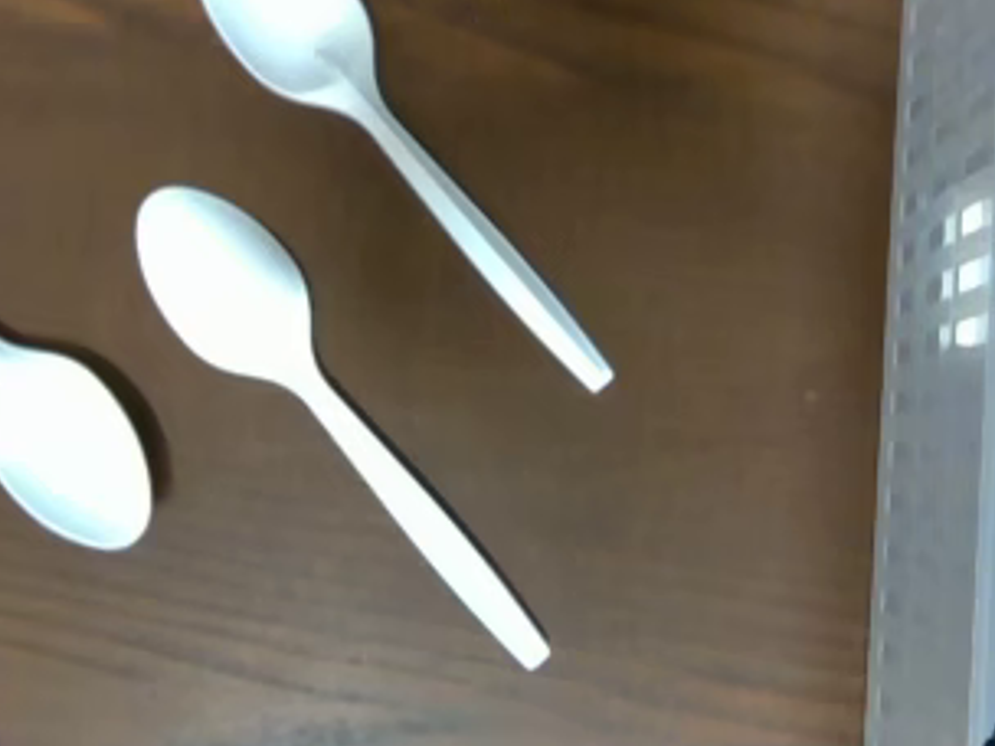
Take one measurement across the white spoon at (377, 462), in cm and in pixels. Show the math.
True size ≈ 16.9 cm
Edges: (149, 196), (545, 658)
Size in pixels = sqrt((545 - 149)^2 + (658 - 196)^2) = 608 px
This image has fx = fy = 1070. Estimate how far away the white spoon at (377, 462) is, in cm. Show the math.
Depth = focal length * true size / size in pixels = 1070 * 16.9 / 608 = 29.7 cm
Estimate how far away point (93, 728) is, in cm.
29.0
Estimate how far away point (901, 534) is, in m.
0.277
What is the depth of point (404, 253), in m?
0.299
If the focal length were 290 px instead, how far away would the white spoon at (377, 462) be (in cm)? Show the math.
Depth = focal length * true size / size in pixels = 290 * 16.9 / 608 = 8.1 cm
